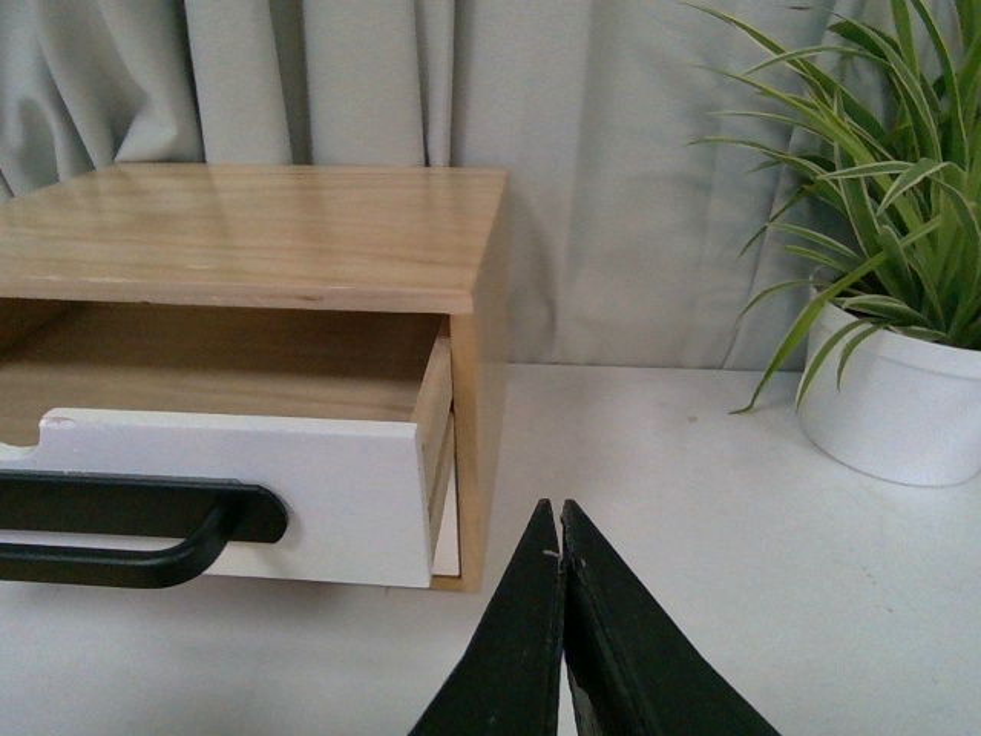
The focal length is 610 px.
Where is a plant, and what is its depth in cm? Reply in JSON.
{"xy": [931, 287], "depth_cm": 44.8}
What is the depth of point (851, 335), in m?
0.442
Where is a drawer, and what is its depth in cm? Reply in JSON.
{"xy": [322, 407], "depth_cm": 34.9}
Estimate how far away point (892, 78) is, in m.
0.429
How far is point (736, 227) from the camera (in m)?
0.548
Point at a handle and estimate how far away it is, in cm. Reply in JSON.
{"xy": [206, 512], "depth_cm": 22.7}
